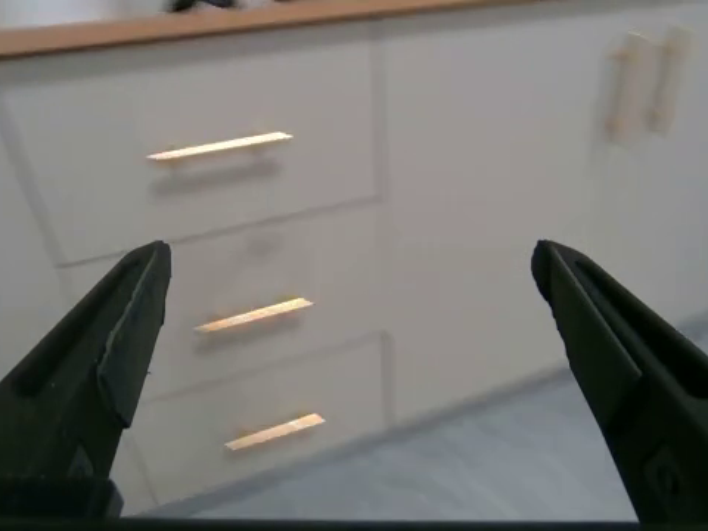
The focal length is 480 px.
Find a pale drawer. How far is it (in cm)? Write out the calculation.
Position in the image: (109, 105)
Edge pixels: (28, 162), (371, 122)
Apparent size = √((371 - 28)² + (162 - 122)²) = 345 px
Actual size ≈ 36.0 cm
Distance from the camera = focal length × actual size / apparent size = 480 × 36.0 / 345 = 50.1 cm
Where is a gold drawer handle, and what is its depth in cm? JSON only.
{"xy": [254, 140], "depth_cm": 52.0}
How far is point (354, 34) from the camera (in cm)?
51.1
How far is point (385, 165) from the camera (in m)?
0.60
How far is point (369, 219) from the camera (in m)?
0.62
